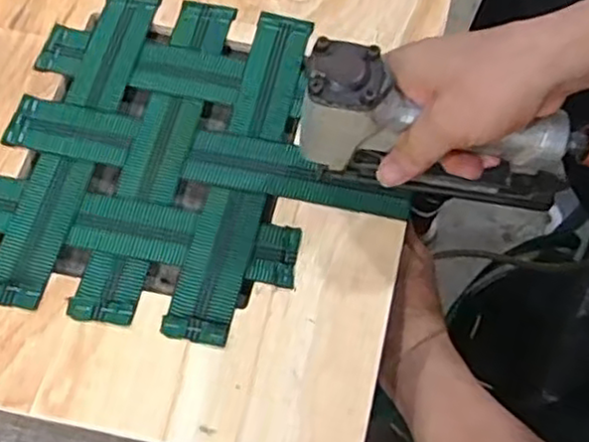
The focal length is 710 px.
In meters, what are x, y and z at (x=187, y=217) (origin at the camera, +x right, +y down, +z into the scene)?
(-0.082, -0.003, 0.542)

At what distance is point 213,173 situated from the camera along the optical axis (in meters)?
0.557

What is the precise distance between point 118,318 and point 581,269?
0.401 meters

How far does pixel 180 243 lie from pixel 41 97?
0.593 feet

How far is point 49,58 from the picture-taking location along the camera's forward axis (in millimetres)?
602

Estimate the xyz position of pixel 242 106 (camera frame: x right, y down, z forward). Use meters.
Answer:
(-0.042, -0.094, 0.583)

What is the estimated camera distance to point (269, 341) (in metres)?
0.499

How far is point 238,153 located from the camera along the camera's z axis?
56.5 cm

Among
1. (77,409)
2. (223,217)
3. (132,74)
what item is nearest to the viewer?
(77,409)

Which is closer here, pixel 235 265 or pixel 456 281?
pixel 235 265

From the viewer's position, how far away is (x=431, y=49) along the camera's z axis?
0.428 meters

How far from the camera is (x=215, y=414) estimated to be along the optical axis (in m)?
0.479

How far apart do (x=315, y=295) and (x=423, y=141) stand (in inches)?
5.76

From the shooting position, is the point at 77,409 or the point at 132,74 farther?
the point at 132,74

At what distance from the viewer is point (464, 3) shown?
49.75 inches

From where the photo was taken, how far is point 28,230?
0.542 m

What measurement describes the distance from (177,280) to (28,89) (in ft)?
0.709

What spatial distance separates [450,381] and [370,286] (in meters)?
0.089

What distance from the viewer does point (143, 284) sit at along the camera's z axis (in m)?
0.529

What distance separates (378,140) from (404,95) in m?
0.038

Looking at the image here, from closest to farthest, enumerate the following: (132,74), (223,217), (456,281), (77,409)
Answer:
1. (77,409)
2. (223,217)
3. (132,74)
4. (456,281)

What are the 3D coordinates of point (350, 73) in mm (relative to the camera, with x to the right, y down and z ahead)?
(33, -88, 420)

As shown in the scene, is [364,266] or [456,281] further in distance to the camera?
[456,281]
